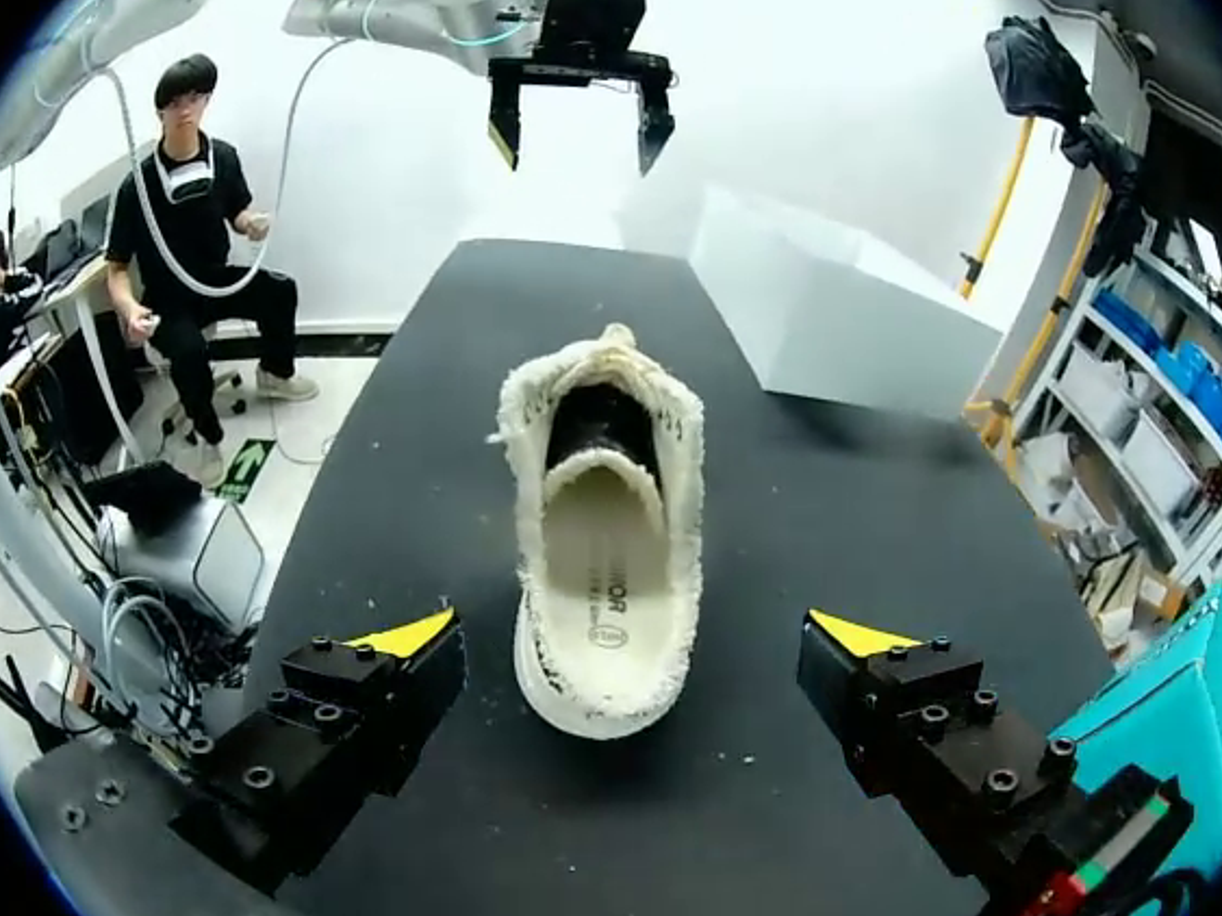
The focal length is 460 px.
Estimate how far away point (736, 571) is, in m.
0.263
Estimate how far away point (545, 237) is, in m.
1.417
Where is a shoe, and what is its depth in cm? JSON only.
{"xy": [597, 424], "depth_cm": 23.3}
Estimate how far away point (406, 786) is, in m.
0.139
